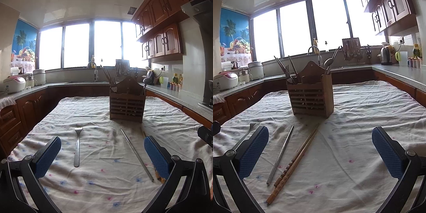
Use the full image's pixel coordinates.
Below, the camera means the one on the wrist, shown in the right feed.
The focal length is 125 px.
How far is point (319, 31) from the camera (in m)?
2.060
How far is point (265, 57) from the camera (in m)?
2.358
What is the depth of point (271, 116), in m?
0.458
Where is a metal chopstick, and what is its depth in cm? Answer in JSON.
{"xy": [281, 154], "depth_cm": 23.9}
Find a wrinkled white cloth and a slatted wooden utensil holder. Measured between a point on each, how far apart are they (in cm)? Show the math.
Wrinkled white cloth: pixel (367, 113), depth: about 37.3 cm
Slatted wooden utensil holder: pixel (312, 97), depth: about 39.9 cm
Offset in the image plane: about 18.5 cm
Depth offset = 39.9 - 37.3 = 2.6 cm
Straight-line distance = sqrt(offset in the image plane^2 + depth offset^2) = sqrt(18.5^2 + 2.6^2) = 18.7 cm
